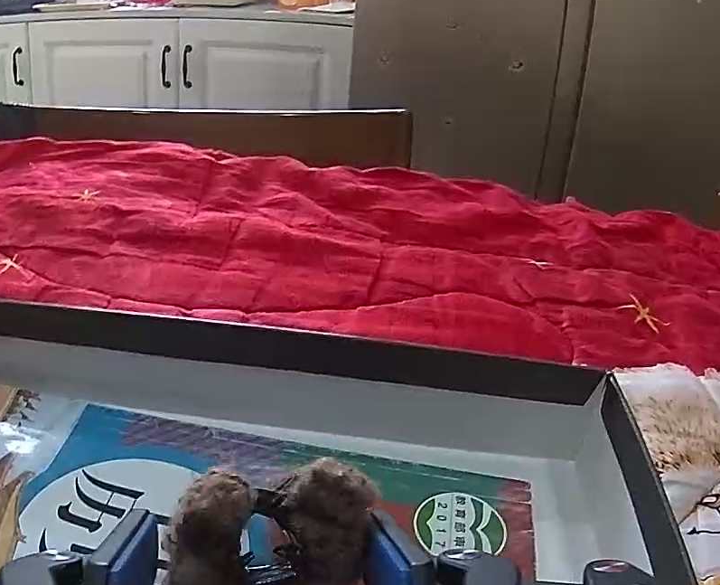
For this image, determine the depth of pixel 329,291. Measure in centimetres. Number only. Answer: 33.5
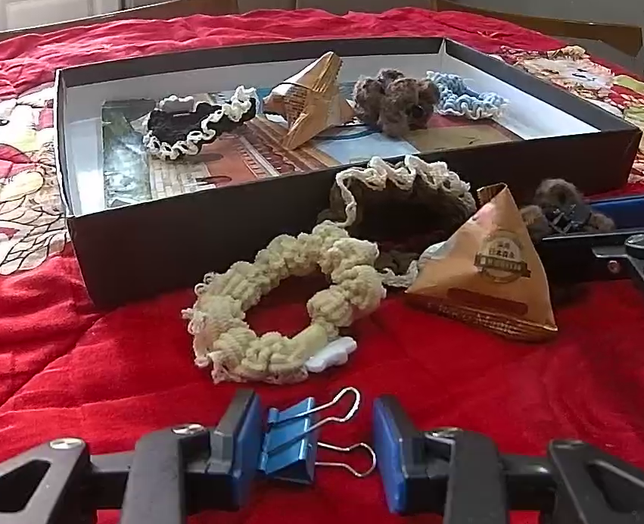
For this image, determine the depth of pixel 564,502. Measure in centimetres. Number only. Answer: 7.7
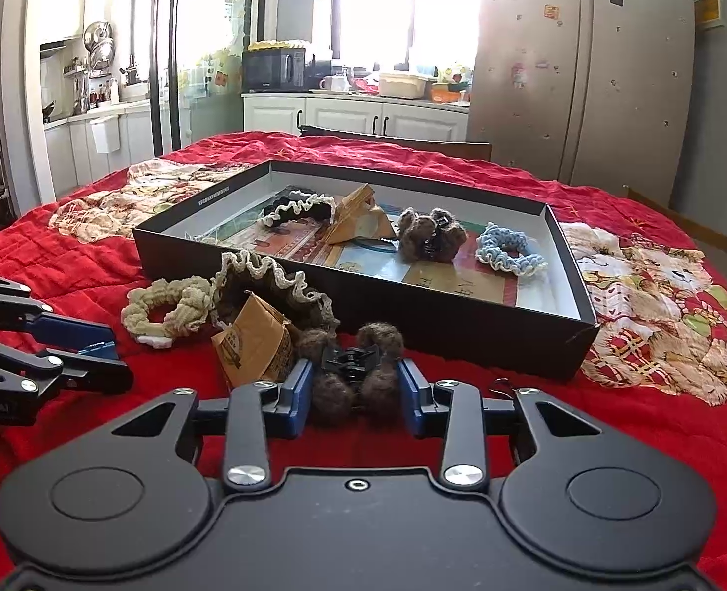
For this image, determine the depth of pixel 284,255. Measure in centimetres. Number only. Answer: 28.5
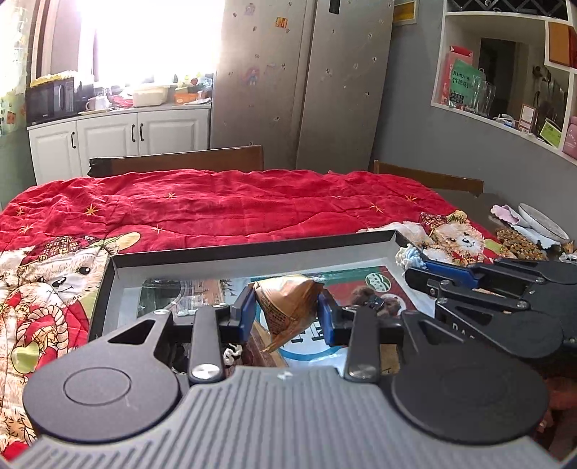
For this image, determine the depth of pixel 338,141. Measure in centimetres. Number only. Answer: 139.9
